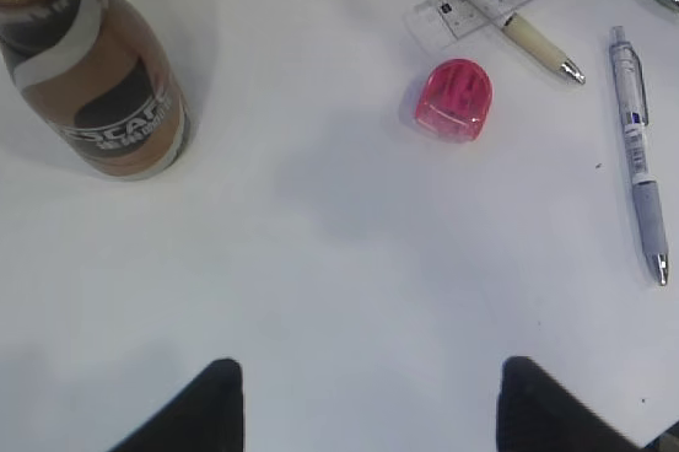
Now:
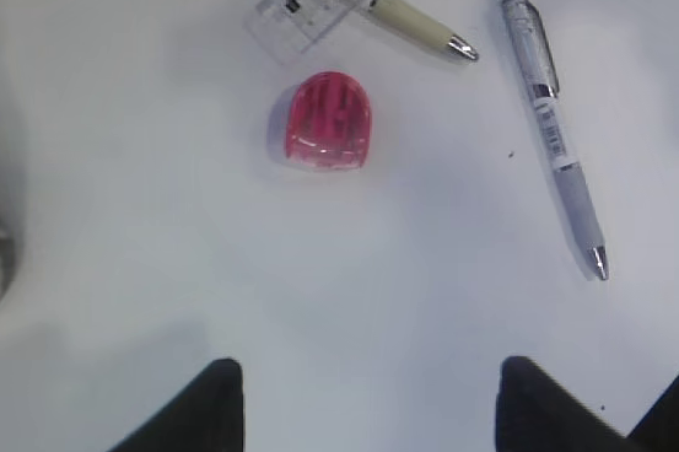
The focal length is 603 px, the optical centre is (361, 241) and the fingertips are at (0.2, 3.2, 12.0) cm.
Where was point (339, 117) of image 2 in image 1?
[465, 96]
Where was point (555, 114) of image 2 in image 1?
[642, 139]
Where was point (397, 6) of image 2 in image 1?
[526, 29]
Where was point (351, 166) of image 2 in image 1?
[465, 139]
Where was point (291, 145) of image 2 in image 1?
[421, 110]
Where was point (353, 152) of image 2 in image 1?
[469, 128]
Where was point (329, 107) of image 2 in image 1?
[459, 86]
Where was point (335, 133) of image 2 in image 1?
[459, 108]
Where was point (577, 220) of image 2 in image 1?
[646, 228]
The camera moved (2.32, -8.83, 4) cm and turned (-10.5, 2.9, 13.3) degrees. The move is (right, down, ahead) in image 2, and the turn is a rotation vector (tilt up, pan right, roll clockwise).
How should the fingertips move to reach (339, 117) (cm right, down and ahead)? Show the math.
Same point in image 1: (465, 96)
Lens distortion: small
Corrected for the turn = (465, 96) rotated by (10.5, -2.9, -13.3) degrees = (388, -44)
Shift in y = -44 − 117 = -161 px
Pixels from centre = -44 − 241 = -285 px
Depth = (focal length × move down − pixels from centre × move ahead) ÷ shift = (603 × (-8.83) − (-285) × 4) ÷ (-161) = (-5324.49 − (-1140)) ÷ (-161) = -4184.49 ÷ (-161) = 26.0 cm
Right of the camera = (x − centre x) × depth ÷ focal length = (339 − 361) × 26.0 ÷ 603 = -0.9 cm
Down from the camera = (y − centre y) × depth ÷ focal length = (117 − 241) × 26.0 ÷ 603 = -5.3 cm
Offset = (right, down, depth) − fingertips = (-0.9, -5.3, 26.0) − (0.2, 3.2, 12.0) = (-1.1, -8.5, 14.0) cm
Between the fingers? no
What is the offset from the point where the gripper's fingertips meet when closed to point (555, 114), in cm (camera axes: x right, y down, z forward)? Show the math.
Same point in image 1: (642, 139)
Lens distortion: small
Corrected for the turn = (642, 139) rotated by (10.5, -2.9, -13.3) degrees = (576, -38)
Shift in y = -38 − 114 = -152 px
Pixels from centre = -38 − 241 = -279 px
Depth = (focal length × move down − pixels from centre × move ahead) ÷ shift = (603 × (-8.83) − (-279) × 4) ÷ (-152) = (-5324.49 − (-1116)) ÷ (-152) = -4208.49 ÷ (-152) = 27.7 cm
Right of the camera = (x − centre x) × depth ÷ focal length = (555 − 361) × 27.7 ÷ 603 = 8.9 cm
Down from the camera = (y − centre y) × depth ÷ focal length = (114 − 241) × 27.7 ÷ 603 = -5.8 cm
Offset = (right, down, depth) − fingertips = (8.9, -5.8, 27.7) − (0.2, 3.2, 12.0) = (8.7, -9.0, 15.7) cm
Between the fingers? no
